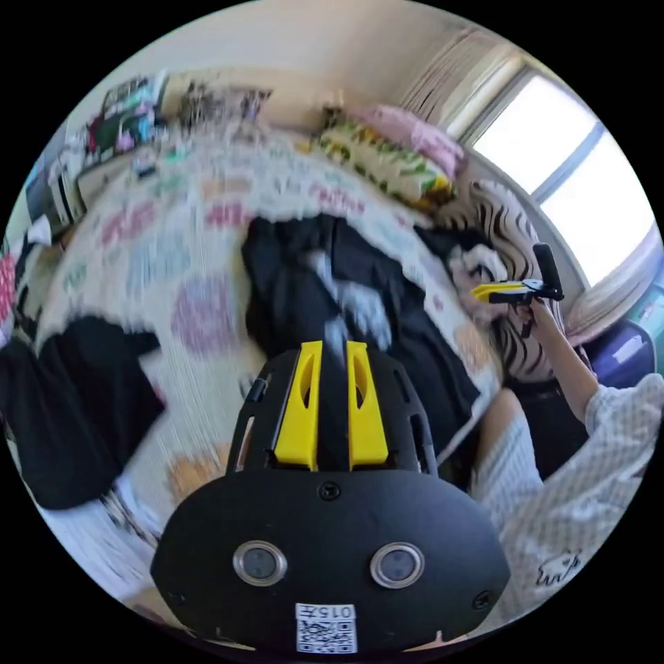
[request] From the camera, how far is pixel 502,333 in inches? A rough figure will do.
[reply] Its depth is about 25 inches.
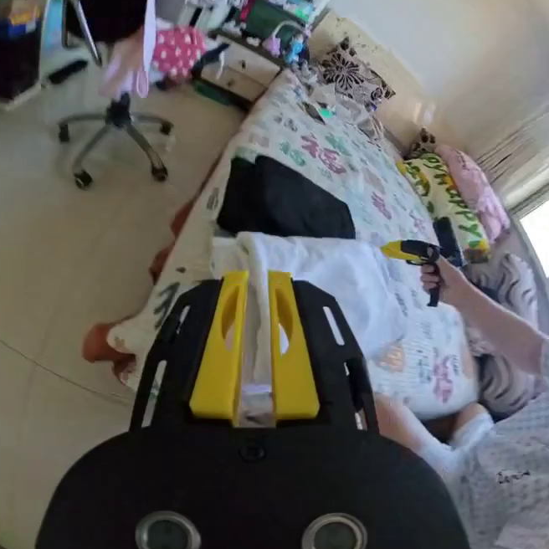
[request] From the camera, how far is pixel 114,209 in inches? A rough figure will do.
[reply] Its depth is about 29 inches.
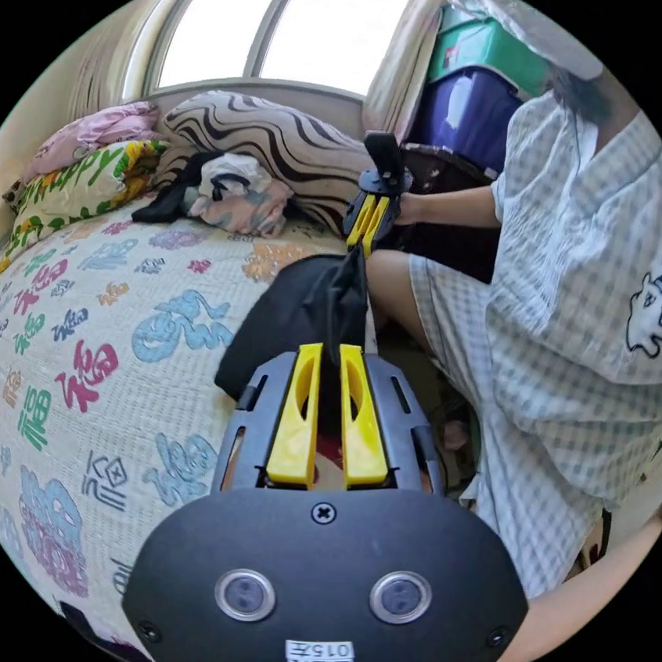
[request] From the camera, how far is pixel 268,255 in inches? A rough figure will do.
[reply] Its depth is about 20 inches.
